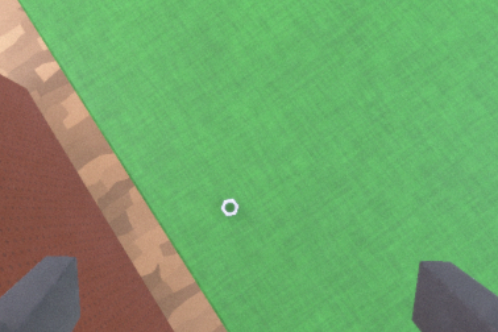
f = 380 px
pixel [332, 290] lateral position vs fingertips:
Right: 59 mm
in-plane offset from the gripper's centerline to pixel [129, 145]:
Left: 68 mm, then up: 20 mm
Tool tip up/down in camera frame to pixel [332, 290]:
Down
